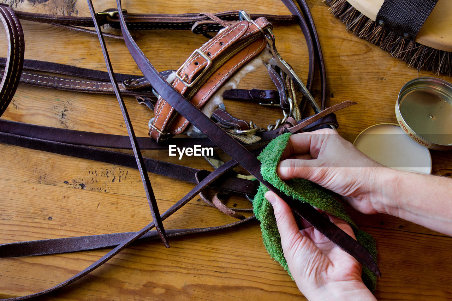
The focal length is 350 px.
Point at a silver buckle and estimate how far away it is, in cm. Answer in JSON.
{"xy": [186, 62], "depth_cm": 45.5}
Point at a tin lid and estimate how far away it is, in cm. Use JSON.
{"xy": [393, 149], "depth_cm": 51.0}
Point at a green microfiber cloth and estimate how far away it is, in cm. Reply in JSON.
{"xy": [301, 195], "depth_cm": 41.9}
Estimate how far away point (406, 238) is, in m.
0.503
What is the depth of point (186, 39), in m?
0.583
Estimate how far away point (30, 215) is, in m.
0.511
